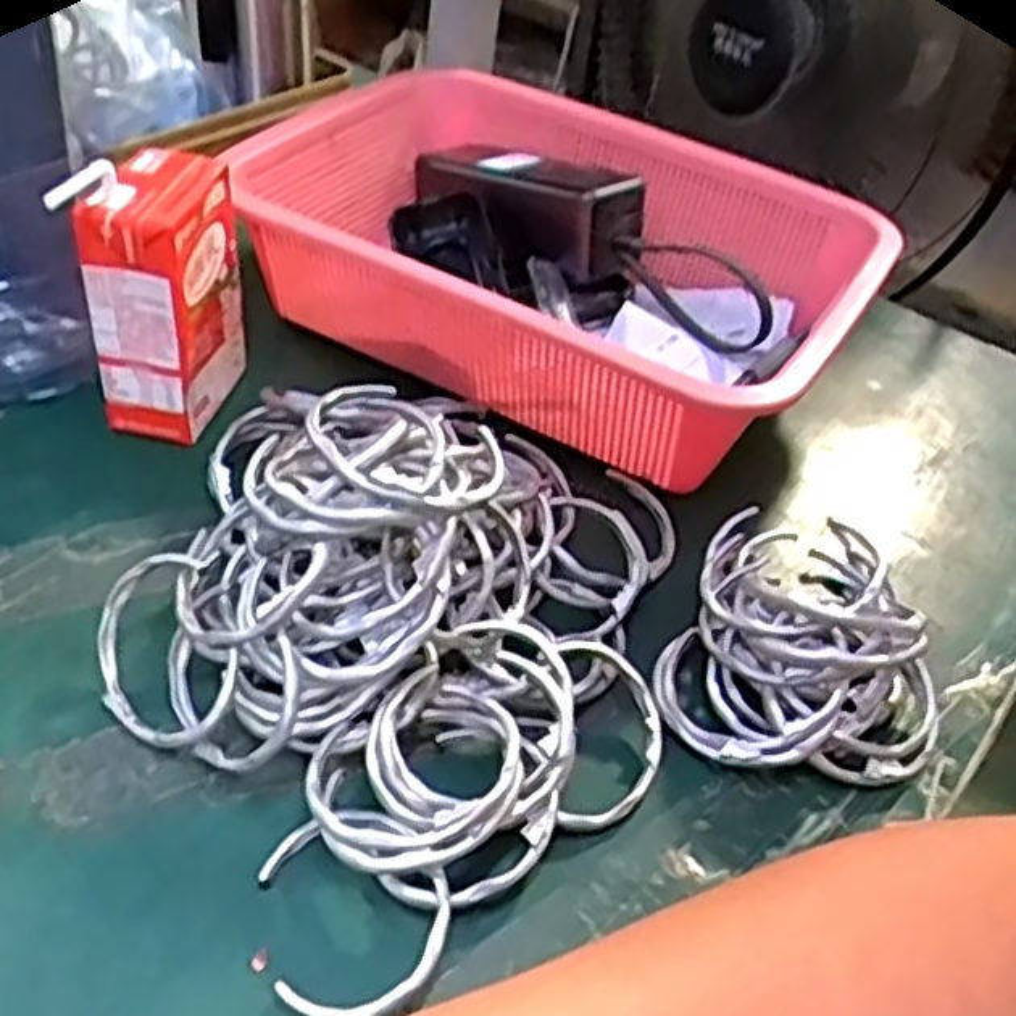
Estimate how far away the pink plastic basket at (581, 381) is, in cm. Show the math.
Edge pixels: (237, 142), (807, 391)
Physical size ≈ 31.9 cm
Size in pixels = √((807 - 237)² + (391 - 142)²) = 622 px
Focal length ≈ 1080 px
Depth = focal length · physical size / size in pixels = 1080 · 31.9 / 622 = 55.4 cm
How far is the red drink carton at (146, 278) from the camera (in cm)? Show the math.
Edge pixels: (105, 159), (189, 446)
Physical size ≈ 13.1 cm
Size in pixels = √((189 - 105)² + (446 - 159)²) = 299 px
Depth = focal length · physical size / size in pixels = 1080 · 13.1 / 299 = 47.3 cm
